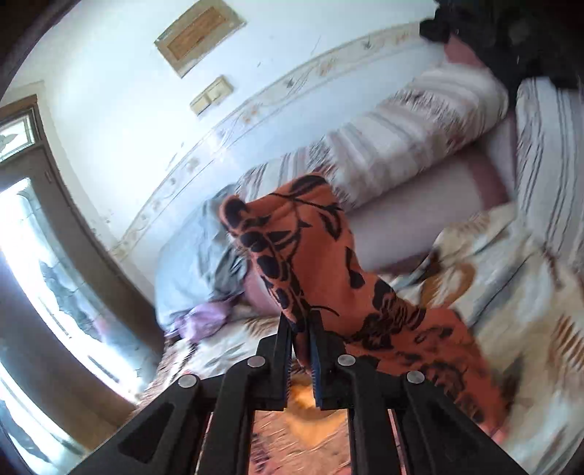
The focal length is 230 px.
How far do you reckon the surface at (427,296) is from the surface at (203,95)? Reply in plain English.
Looks like 903 mm.
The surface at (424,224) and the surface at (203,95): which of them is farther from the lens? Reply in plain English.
Looks like the surface at (203,95).
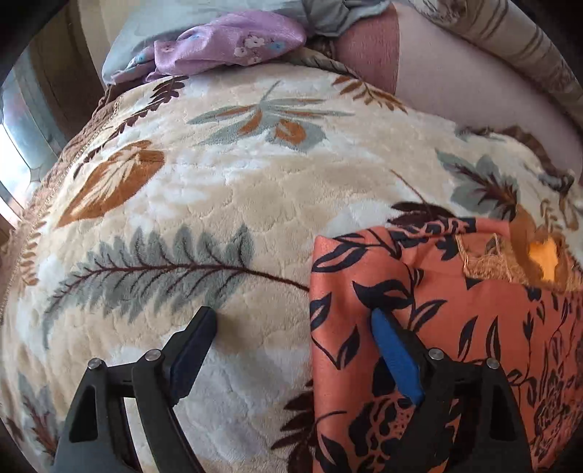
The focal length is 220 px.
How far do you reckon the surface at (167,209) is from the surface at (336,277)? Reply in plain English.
Looks like 129 mm.
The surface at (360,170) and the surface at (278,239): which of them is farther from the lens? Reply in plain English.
Looks like the surface at (360,170).
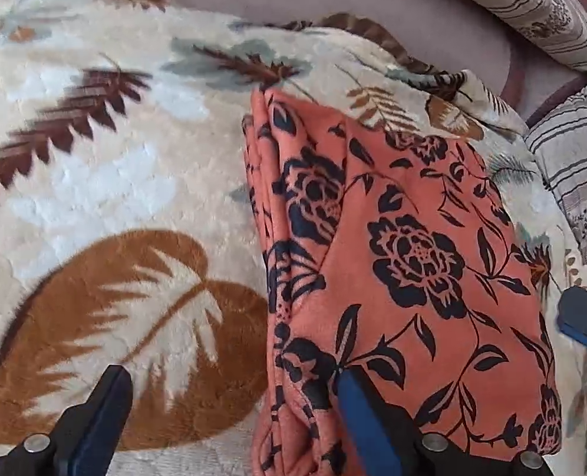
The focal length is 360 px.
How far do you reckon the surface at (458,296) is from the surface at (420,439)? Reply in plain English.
Looks like 132 mm.
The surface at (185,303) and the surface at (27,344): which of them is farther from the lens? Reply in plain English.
Looks like the surface at (185,303).
